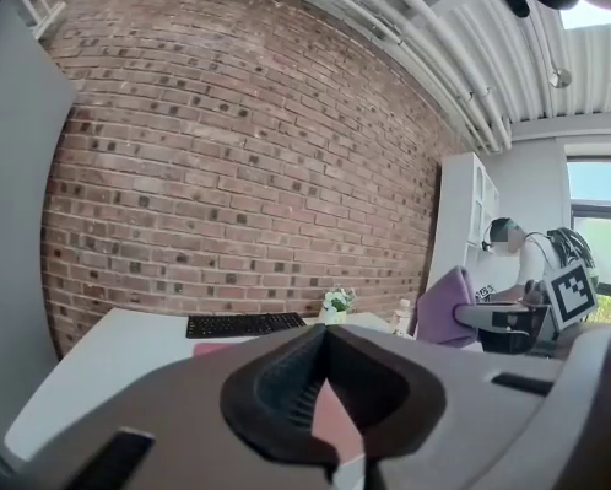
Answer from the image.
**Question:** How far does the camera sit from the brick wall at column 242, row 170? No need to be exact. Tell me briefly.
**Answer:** About 0.66 meters from the camera.

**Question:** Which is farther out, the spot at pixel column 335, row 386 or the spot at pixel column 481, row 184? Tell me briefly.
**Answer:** The spot at pixel column 481, row 184, by depth.

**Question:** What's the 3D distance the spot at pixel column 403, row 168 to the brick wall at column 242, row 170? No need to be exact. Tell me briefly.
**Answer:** 0.96 meters

